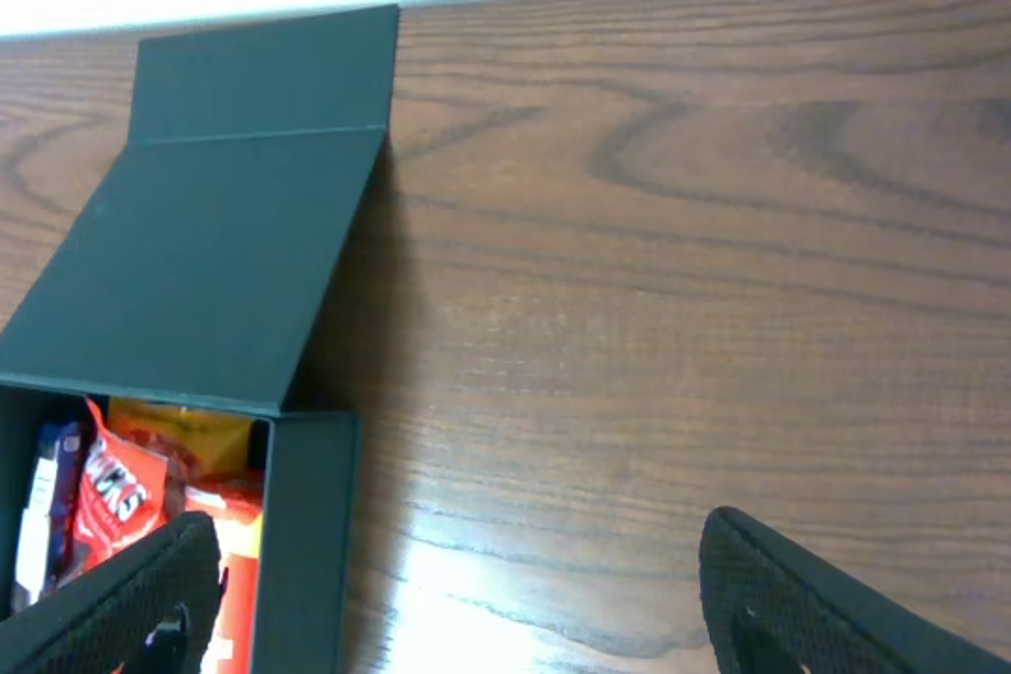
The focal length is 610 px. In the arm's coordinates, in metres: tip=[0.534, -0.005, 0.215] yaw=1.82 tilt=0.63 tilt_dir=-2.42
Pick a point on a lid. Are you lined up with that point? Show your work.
Lid: pixel (167, 309)
Spot straight below the gripper: (592, 455)
Error right in the picture ≈ -0.212 m
Error up in the picture ≈ 0.075 m
Picture right, in the arm's axes = (cos(yaw), sin(yaw)) = (cos(1.82), sin(1.82)) = (-0.247, 0.969)
Picture up, in the arm's axes = (-sin(yaw), cos(yaw)) = (-0.969, -0.247)
Move = error right · picture right + error up · picture up = -0.212 · (-0.247, 0.969) + 0.075 · (-0.969, -0.247) = (-0.020, -0.224) m
Target = tip + move = (0.534, -0.005) + (-0.020, -0.224) = (0.514, -0.229) m
Length of the move = √((-0.020)² + (-0.224)²) = 0.225 m
Lined up (within 0.02 m)? 0.225 ≥ 0.02, so no
